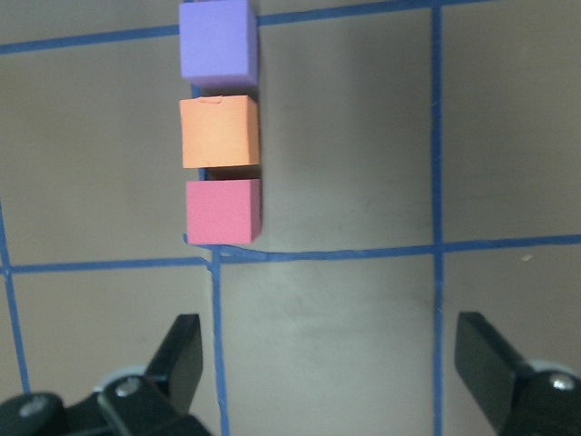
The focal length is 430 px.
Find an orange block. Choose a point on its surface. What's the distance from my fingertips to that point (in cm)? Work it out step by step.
Where the fingertips would meet: at (328, 319), depth ≈ 15.9 cm
Orange block: at (219, 124), depth ≈ 37.9 cm
Ahead = object depth - fingertip depth = 37.9 - 15.9 = 22.0 cm
Right of the fingertips ≈ -8.2 cm
Down from the fingertips ≈ -12.0 cm
Total distance = √(ahead² + right² + down²) = √(22.0² + (-8.2)² + (-12.0)²) = 26.4 cm
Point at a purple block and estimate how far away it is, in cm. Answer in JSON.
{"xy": [219, 32], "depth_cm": 36.4}
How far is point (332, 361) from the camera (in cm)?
46.6
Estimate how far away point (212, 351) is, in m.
0.473
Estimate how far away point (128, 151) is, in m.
0.447
